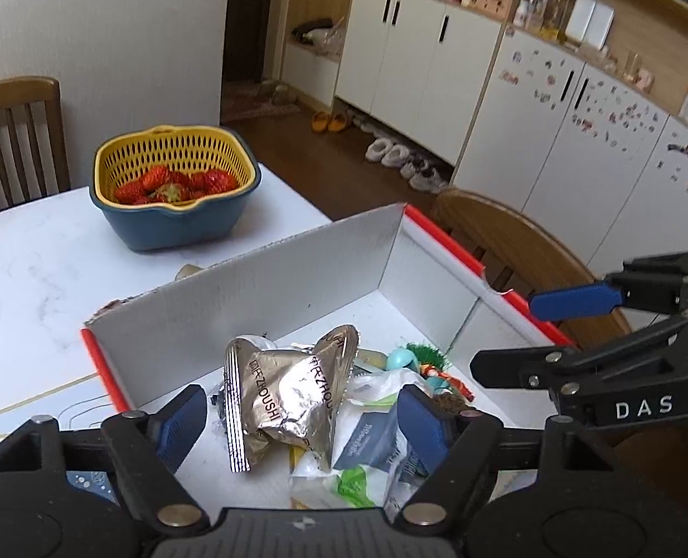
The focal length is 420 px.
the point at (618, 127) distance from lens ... 134.6 cm
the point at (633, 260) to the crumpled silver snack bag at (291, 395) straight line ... 21.9 cm
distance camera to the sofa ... no sofa in view
